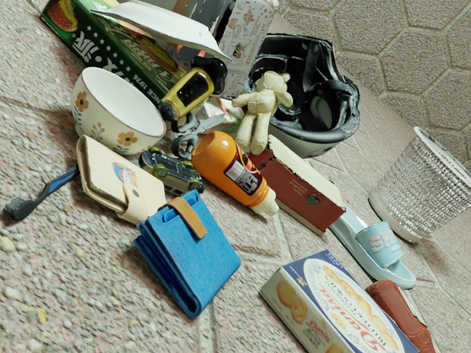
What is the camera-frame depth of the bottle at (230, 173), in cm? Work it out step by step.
Edge pixels: (207, 133), (273, 215)
Real size across the line of sight ≈ 14.6 cm
Apparent size = √((273 − 207)² + (215 − 133)²) = 105 px
Focal length ≈ 630 px
Depth = focal length × real size ÷ apparent size = 630 × 14.6 ÷ 105 = 87.6 cm
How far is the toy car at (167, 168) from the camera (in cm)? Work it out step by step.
Edge pixels: (138, 158), (204, 188)
Real size across the line of sight ≈ 8.7 cm
Apparent size = √((204 − 138)² + (188 − 158)²) = 72 px
Depth = focal length × real size ÷ apparent size = 630 × 8.7 ÷ 72 = 76.1 cm
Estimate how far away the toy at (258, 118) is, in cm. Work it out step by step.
Edge pixels: (286, 73), (240, 148)
Real size across the line of sight ≈ 14.0 cm
Apparent size = √((286 − 240)² + (148 − 73)²) = 88 px
Depth = focal length × real size ÷ apparent size = 630 × 14.0 ÷ 88 = 100.2 cm
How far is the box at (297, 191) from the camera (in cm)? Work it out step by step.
Edge pixels: (252, 154), (335, 221)
Real size across the line of sight ≈ 17.2 cm
Apparent size = √((335 − 252)² + (221 − 154)²) = 107 px
Depth = focal length × real size ÷ apparent size = 630 × 17.2 ÷ 107 = 101.3 cm
